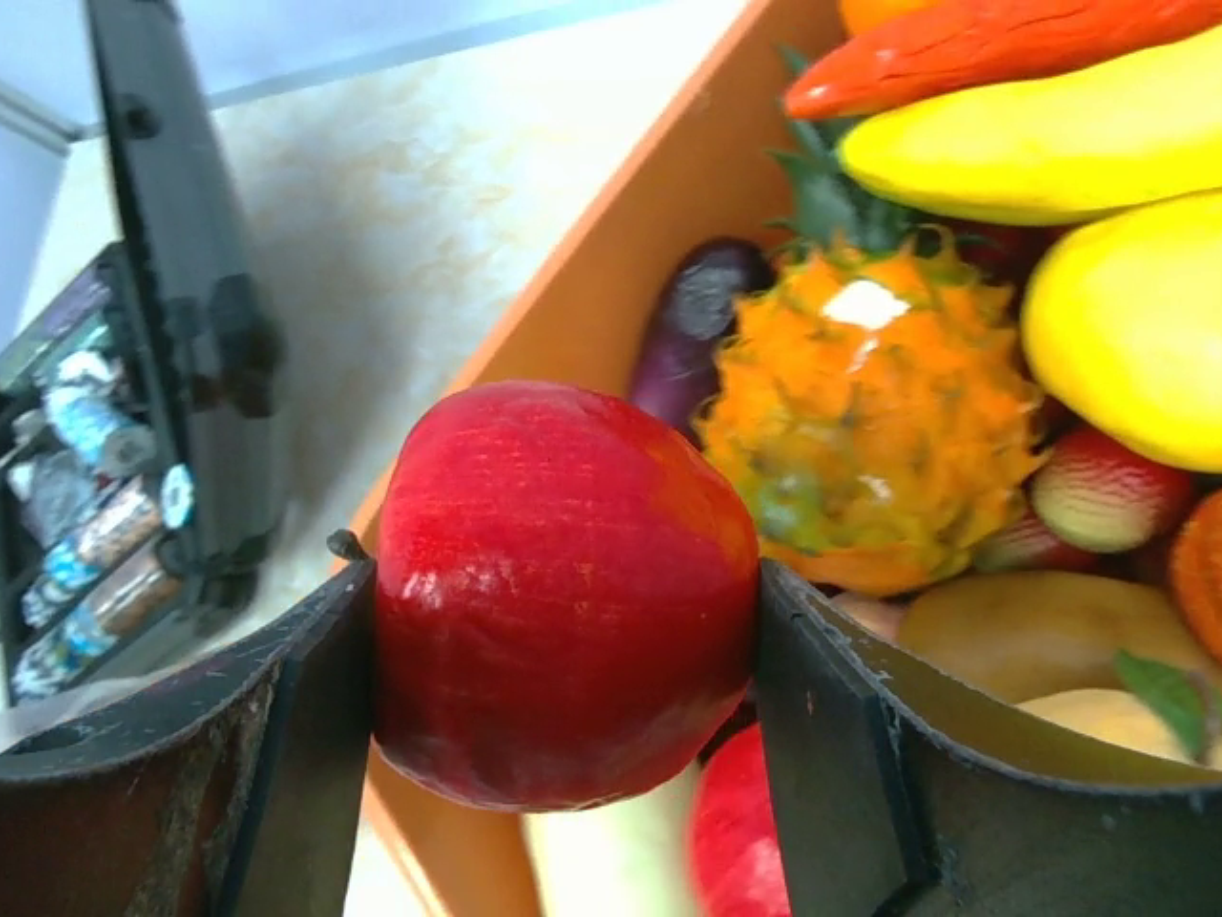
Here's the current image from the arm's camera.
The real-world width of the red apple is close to 0.059 metres.
